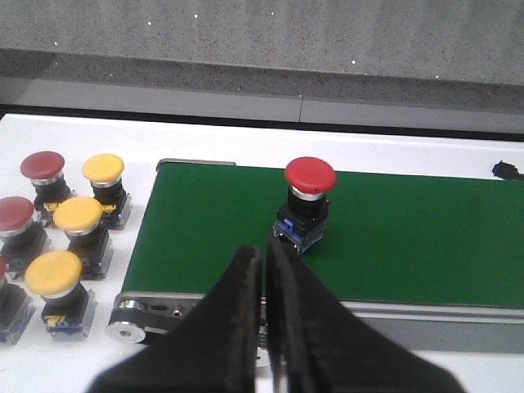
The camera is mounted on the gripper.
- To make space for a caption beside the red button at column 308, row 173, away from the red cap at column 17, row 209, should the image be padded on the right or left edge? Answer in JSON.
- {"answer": "right"}
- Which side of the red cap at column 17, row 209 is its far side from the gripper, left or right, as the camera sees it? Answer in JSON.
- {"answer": "left"}
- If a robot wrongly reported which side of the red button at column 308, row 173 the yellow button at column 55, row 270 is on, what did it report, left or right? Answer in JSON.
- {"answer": "right"}
